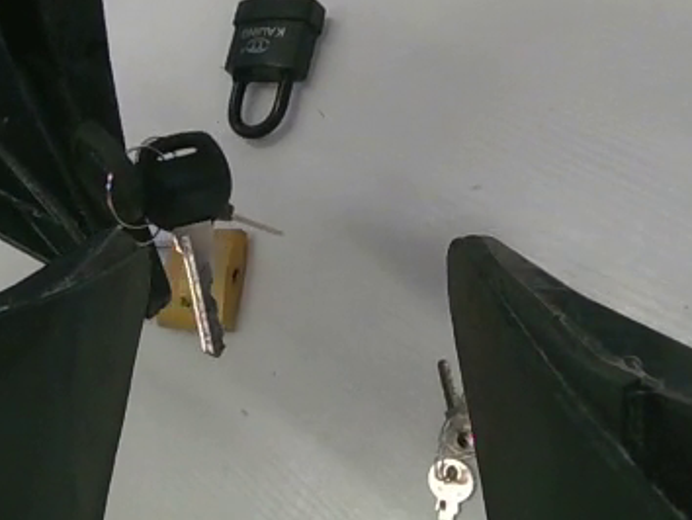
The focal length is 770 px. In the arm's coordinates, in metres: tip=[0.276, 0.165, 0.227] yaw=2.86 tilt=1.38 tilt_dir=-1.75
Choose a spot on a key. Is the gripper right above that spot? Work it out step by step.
Key: at (450, 474)
Spot straight below the gripper: (554, 407)
Error right in the picture ≈ -0.048 m
Error up in the picture ≈ -0.024 m
Picture right, in the arm's axes = (cos(yaw), sin(yaw)) = (cos(2.86), sin(2.86)) = (-0.961, 0.278)
Picture up, in the arm's axes = (-sin(yaw), cos(yaw)) = (-0.278, -0.961)
Move = error right · picture right + error up · picture up = -0.048 · (-0.961, 0.278) + (-0.024) · (-0.278, -0.961) = (0.053, 0.010) m
Goal = tip + move = (0.276, 0.165) + (0.053, 0.010) = (0.329, 0.175) m
Distance to move = √(0.053² + 0.010²) = 0.054 m
Lined up (within 0.02 m)? 0.054 ≥ 0.02, so no
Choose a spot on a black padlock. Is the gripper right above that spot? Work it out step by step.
Black padlock: at (276, 26)
Spot straight below the gripper: (554, 407)
Error right in the picture ≈ -0.126 m
Error up in the picture ≈ 0.223 m
Picture right, in the arm's axes = (cos(yaw), sin(yaw)) = (cos(2.86), sin(2.86)) = (-0.961, 0.278)
Picture up, in the arm's axes = (-sin(yaw), cos(yaw)) = (-0.278, -0.961)
Move = error right · picture right + error up · picture up = -0.126 · (-0.961, 0.278) + 0.223 · (-0.278, -0.961) = (0.059, -0.249) m
Goal = tip + move = (0.276, 0.165) + (0.059, -0.249) = (0.335, -0.084) m
Distance to move = √(0.059² + (-0.249)²) = 0.256 m
Lined up (within 0.02 m)? 0.256 ≥ 0.02, so no
